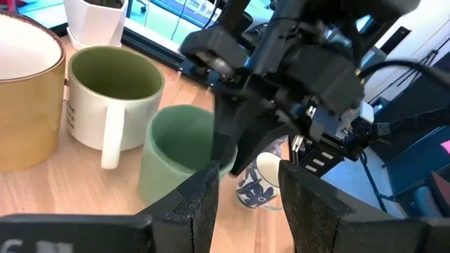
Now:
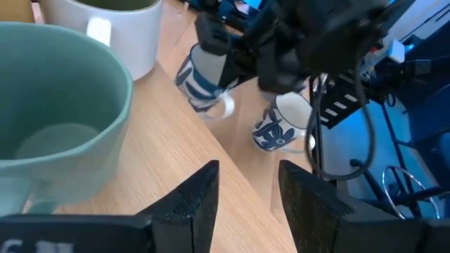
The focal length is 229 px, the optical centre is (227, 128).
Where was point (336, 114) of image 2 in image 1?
[315, 170]
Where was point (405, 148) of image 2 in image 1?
[388, 202]
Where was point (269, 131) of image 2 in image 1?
[251, 189]
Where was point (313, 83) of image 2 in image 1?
[292, 142]
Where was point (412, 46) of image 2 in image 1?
[381, 106]
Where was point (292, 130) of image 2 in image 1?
[271, 189]
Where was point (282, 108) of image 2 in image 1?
[261, 169]
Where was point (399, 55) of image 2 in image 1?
[369, 115]
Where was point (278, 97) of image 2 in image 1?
[258, 157]
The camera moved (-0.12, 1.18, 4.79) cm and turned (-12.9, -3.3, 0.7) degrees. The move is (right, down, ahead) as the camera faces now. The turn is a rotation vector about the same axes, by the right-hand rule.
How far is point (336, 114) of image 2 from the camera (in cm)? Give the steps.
In image 1: (315, 170)
Lens distortion: small
Without the rotation = (315, 170) rotated by (12.9, 3.3, -0.7) degrees = (329, 117)
Disparity in x = 329 - 336 = -7 px, too small to triangulate
Estimated depth ≈ 83.6 cm
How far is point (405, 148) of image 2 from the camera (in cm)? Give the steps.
In image 1: (388, 202)
Lens distortion: small
Without the rotation = (388, 202) rotated by (12.9, 3.3, -0.7) degrees = (401, 148)
Disparity in x = 401 - 405 = -4 px, too small to triangulate
Estimated depth ≈ 231.2 cm
